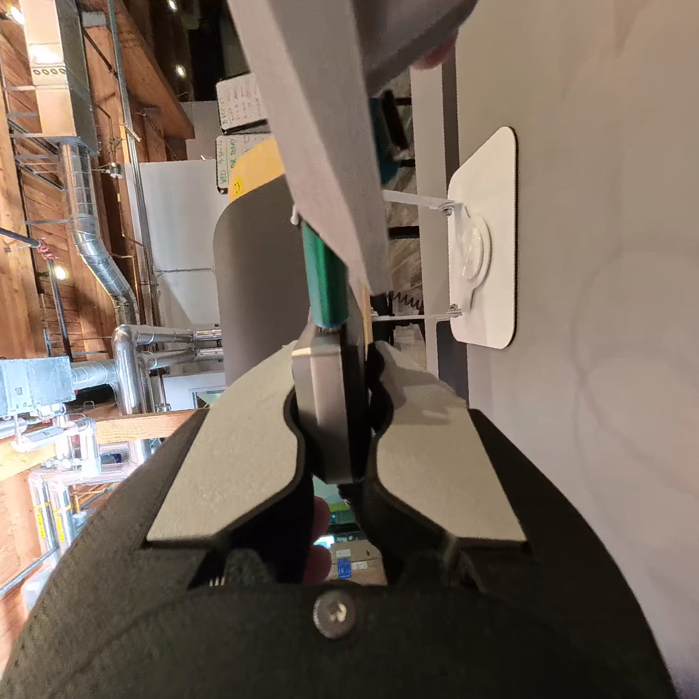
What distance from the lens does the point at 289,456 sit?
0.250 ft

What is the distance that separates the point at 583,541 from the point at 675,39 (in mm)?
286

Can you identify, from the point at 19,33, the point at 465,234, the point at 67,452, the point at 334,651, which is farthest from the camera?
the point at 19,33

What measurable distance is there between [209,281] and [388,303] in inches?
129.60

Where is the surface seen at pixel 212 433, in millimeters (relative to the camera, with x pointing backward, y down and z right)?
(-82, 21, -34)

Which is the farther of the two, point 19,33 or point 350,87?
point 19,33

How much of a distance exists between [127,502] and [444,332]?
0.550m

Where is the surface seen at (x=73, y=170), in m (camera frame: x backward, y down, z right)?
(-2.864, -1.446, -2.257)

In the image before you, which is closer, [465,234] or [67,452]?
[465,234]

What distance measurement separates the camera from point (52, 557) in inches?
96.66

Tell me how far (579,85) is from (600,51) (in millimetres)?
21

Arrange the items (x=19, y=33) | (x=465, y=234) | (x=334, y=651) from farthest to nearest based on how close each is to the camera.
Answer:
(x=19, y=33) → (x=465, y=234) → (x=334, y=651)

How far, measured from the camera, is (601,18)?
0.257 meters

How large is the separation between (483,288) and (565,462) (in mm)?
214

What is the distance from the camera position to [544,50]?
31.4cm

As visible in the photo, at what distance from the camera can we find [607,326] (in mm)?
261

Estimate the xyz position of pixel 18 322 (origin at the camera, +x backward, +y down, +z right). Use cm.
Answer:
(-259.1, -19.8, -254.5)

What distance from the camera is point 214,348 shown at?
440.0 centimetres

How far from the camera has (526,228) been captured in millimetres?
350

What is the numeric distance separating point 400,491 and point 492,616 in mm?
25

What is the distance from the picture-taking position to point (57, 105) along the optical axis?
2.774 metres

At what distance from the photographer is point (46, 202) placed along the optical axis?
348.4 centimetres
